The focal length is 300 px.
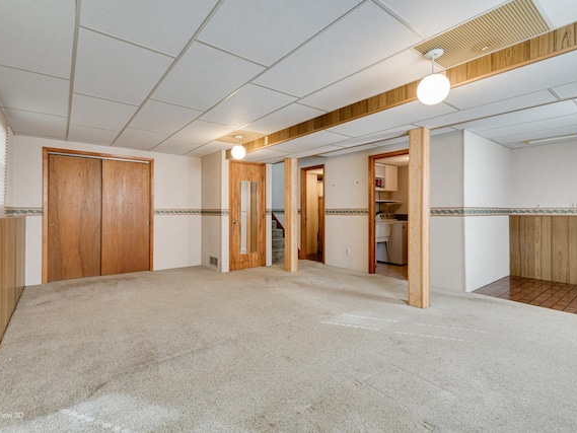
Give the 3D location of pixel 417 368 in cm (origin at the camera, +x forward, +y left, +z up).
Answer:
(225, -96, -114)

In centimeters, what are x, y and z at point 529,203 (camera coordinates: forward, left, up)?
(546, -432, 23)

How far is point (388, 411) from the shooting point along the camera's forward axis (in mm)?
1777

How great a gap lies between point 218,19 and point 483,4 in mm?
1571

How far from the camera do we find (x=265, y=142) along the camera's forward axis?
15.9 ft

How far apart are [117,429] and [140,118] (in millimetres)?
3370

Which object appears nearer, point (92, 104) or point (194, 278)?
point (92, 104)

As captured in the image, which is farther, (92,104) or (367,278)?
(367,278)

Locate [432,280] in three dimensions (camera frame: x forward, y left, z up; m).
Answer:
(4.76, -2.27, -1.01)

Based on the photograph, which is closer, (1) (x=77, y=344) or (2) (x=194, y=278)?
(1) (x=77, y=344)

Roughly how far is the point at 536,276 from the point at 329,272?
11.8ft

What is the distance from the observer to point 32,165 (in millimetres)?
4711

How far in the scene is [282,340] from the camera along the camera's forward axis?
2700 millimetres

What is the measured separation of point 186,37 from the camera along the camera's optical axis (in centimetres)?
203

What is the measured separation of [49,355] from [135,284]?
7.92 feet

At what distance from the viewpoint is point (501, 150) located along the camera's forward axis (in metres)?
5.36

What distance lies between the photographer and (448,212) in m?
4.55

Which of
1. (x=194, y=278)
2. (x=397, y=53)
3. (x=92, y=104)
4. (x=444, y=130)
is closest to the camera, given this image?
(x=397, y=53)

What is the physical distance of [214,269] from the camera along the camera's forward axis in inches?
235

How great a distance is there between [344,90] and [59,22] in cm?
228

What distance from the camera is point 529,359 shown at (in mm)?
2429

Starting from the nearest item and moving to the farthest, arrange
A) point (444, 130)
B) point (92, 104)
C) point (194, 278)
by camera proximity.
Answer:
1. point (92, 104)
2. point (444, 130)
3. point (194, 278)

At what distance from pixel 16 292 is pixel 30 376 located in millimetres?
2190
